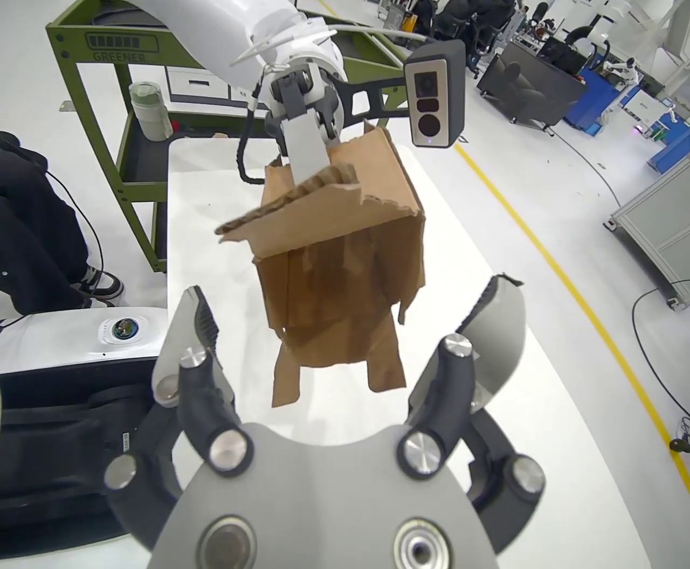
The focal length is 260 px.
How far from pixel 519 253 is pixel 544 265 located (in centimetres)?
20.4

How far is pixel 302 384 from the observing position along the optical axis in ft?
1.110

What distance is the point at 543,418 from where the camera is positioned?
1.251 feet

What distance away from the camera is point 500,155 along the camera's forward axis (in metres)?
2.563

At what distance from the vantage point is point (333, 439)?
0.313m

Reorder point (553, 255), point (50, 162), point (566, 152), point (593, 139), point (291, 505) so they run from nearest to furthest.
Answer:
point (291, 505) < point (50, 162) < point (553, 255) < point (566, 152) < point (593, 139)

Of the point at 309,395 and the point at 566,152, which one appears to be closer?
the point at 309,395

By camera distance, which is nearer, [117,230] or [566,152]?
[117,230]

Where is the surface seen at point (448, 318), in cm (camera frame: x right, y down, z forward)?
(20.4, 7.7, 44.2)

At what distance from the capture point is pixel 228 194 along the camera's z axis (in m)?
0.481

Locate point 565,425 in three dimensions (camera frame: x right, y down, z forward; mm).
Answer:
(387, 248, 383)

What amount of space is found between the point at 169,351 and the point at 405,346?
36.3 cm

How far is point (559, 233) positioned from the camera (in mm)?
2025

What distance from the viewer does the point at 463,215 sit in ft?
5.981

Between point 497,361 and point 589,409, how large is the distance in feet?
5.940

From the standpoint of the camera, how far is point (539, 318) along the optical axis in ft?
4.735

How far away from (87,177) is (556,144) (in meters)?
4.946

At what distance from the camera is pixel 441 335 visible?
421mm

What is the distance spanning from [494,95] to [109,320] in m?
4.748

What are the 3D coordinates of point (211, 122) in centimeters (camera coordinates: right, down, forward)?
(-36.9, -47.1, 77.6)

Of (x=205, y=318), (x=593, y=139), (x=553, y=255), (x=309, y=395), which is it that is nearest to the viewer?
(x=205, y=318)

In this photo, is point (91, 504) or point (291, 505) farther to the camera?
point (91, 504)

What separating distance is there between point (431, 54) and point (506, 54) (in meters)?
4.581
